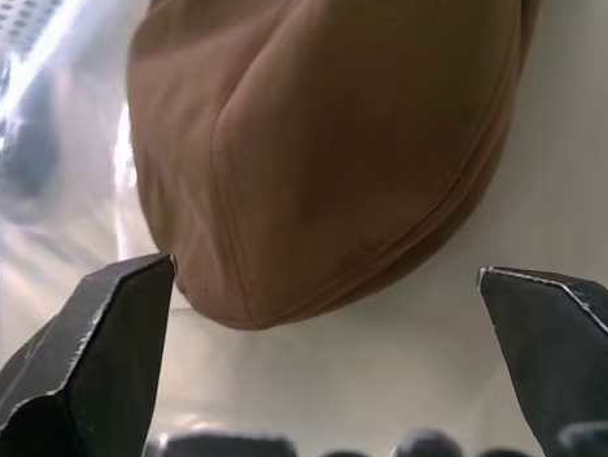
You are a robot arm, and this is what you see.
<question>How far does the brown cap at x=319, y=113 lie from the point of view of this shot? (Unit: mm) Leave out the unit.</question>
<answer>115</answer>
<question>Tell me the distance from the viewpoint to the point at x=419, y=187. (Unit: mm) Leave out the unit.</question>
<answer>120</answer>
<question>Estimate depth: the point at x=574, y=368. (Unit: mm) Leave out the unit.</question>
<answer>75</answer>
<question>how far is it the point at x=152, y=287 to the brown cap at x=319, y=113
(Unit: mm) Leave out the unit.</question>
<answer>54</answer>
